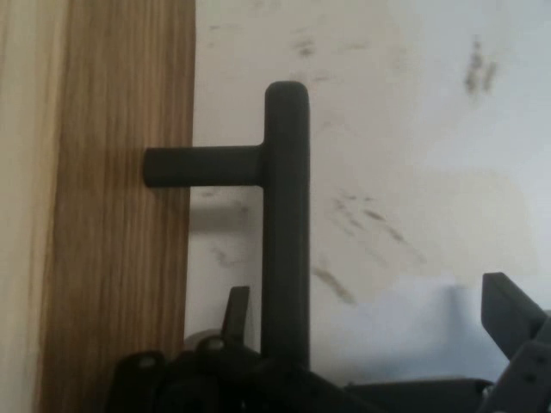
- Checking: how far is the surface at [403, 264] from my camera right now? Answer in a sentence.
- The range from the camera to the surface at [403, 264] is 0.225 meters.
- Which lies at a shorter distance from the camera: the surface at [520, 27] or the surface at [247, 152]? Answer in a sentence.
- Looking at the surface at [520, 27] and the surface at [247, 152], what sits nearer the lens is the surface at [247, 152].
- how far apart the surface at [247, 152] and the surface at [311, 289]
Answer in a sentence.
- Going straight from the surface at [247, 152] to the surface at [311, 289] covers 0.090 meters.
